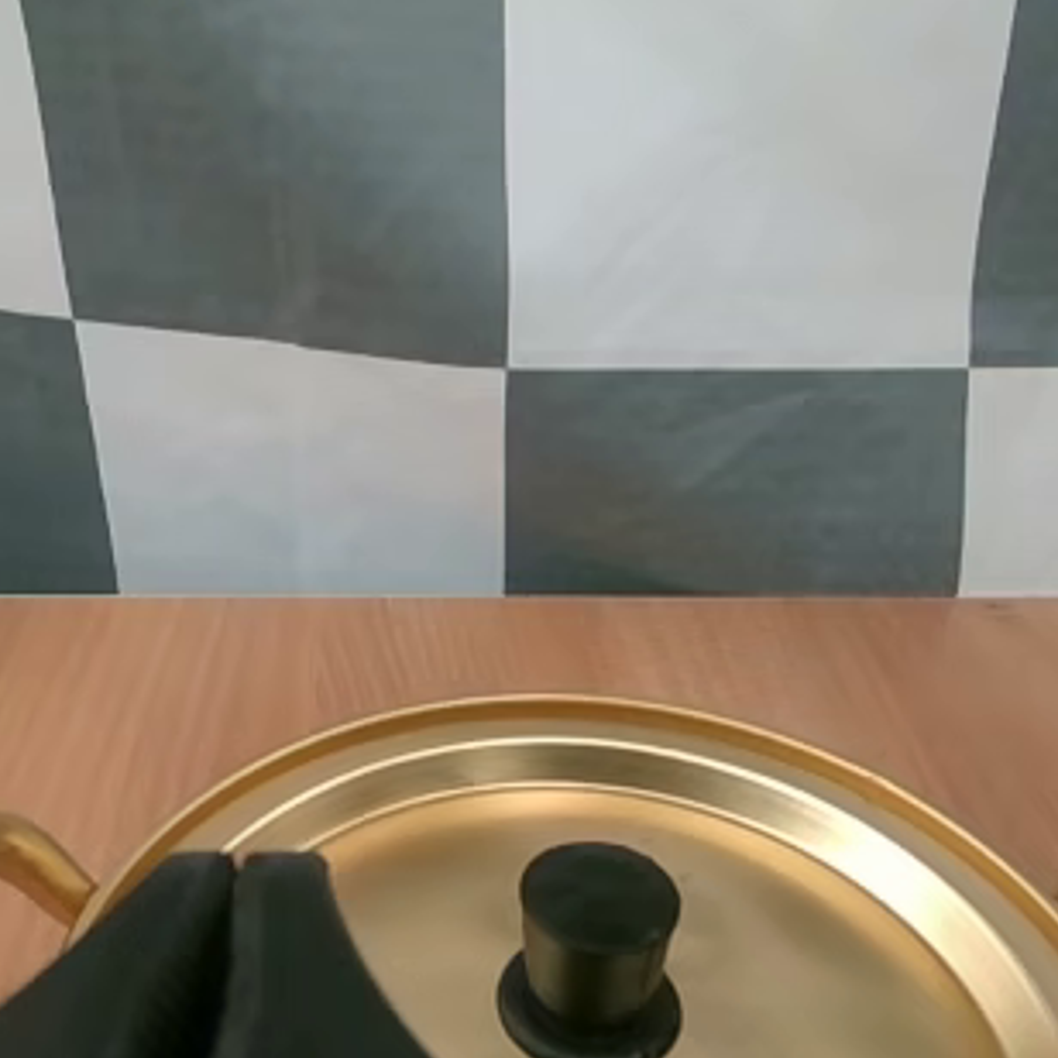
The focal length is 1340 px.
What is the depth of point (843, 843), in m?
0.25
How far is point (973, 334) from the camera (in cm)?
43.6
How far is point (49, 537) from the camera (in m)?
0.51
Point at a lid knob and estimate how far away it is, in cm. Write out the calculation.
Pixel: (589, 1001)
Edge pixels: (513, 960), (664, 960)
Apparent size = 664 - 513 = 151 px
Real size ~ 2.3 cm
Depth = focal length * real size / apparent size = 1340 * 2.3 / 151 = 20.4 cm
